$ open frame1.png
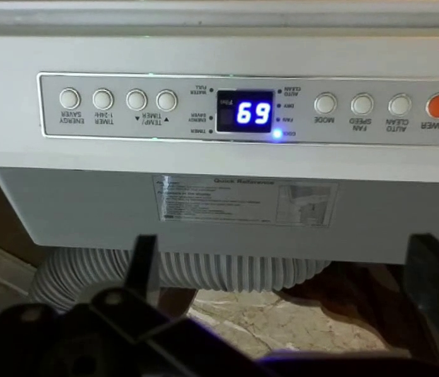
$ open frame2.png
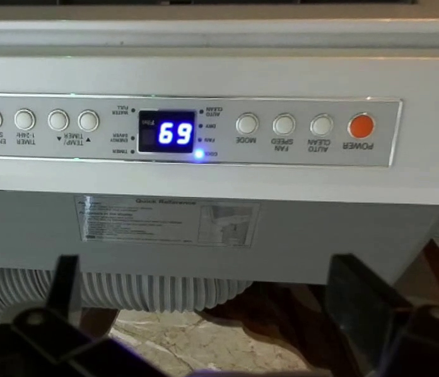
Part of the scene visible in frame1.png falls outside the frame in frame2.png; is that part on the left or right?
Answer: left
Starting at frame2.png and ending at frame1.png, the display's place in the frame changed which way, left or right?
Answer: right
